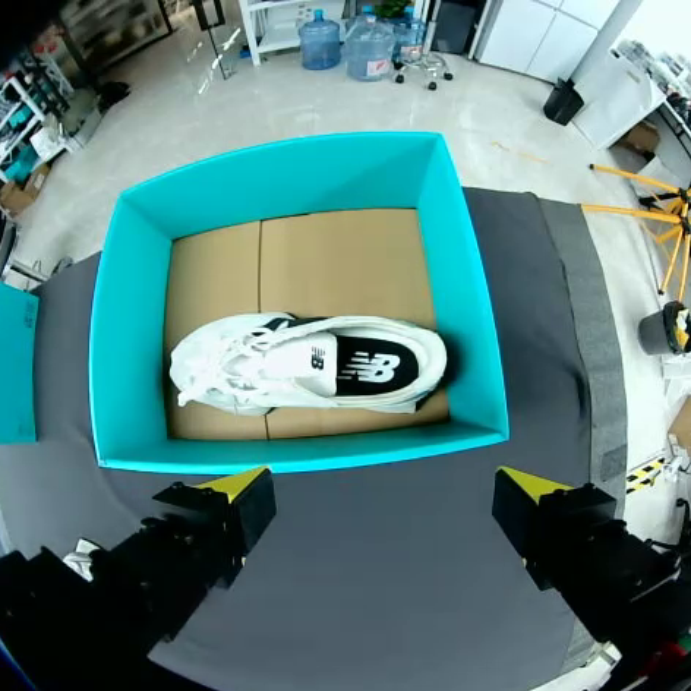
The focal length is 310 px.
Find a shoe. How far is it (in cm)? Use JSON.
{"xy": [243, 365], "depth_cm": 25.5}
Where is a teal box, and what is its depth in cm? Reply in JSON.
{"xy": [387, 169], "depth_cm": 29.5}
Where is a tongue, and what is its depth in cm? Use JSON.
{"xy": [306, 359], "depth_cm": 25.5}
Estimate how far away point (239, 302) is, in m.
0.344
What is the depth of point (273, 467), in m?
0.200
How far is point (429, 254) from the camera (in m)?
0.356
